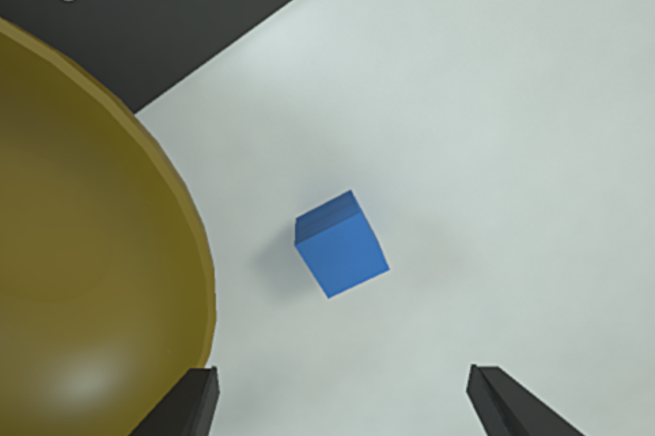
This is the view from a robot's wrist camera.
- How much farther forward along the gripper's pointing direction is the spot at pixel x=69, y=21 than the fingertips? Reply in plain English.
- 7.4 cm from the fingertips.
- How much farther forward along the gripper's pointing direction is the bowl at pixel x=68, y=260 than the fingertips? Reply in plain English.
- 7.2 cm from the fingertips.
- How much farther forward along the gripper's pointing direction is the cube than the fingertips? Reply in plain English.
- 5.1 cm from the fingertips.
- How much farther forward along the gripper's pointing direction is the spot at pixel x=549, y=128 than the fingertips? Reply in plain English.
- 8.0 cm from the fingertips.
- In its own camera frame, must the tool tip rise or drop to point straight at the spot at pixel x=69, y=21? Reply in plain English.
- The answer is up.
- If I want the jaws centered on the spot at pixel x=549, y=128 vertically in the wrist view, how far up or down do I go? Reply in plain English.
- It's 5.9 cm up.
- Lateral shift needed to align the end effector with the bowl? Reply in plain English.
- Approximately 11.9 cm left.
